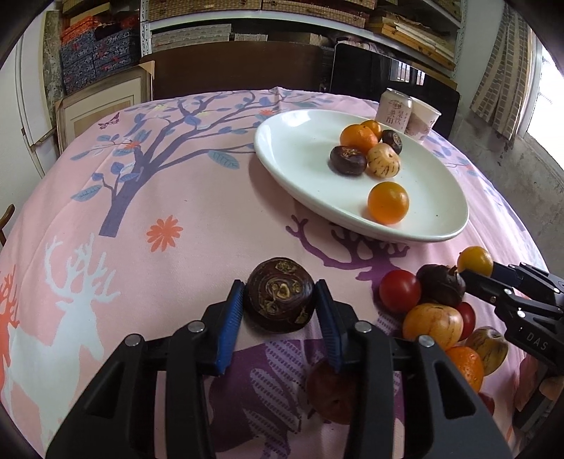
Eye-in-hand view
Q1. The white plate at pixel (303,166) and the dark brown round fruit at pixel (280,300): which is further from the camera?
[1] the dark brown round fruit
[2] the white plate
A1. 2

Q2. Tell me the distance from the camera to the spot at pixel (447,139).
[1] 1138mm
[2] 599mm
A2. 1

Q3. Which one is less deep in the scene, the reddish fruit at pixel (331,391) or the spot at pixel (216,286)?
[1] the spot at pixel (216,286)
[2] the reddish fruit at pixel (331,391)
A3. 2

Q4. Checking: how far is the spot at pixel (257,373) from my camera right now?
[1] 102mm
[2] 166mm
[3] 269mm
A4. 1

